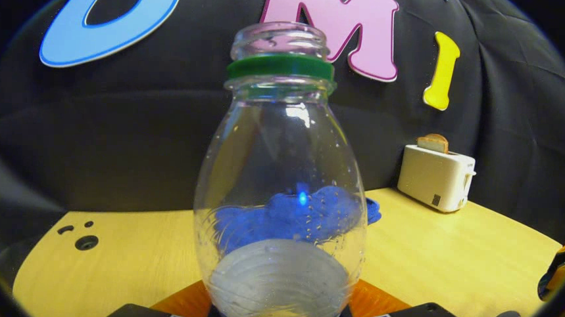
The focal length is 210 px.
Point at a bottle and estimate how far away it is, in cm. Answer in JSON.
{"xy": [279, 203], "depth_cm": 6.7}
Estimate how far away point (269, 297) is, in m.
0.07
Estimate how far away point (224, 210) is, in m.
0.07
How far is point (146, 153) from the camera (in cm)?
30.1
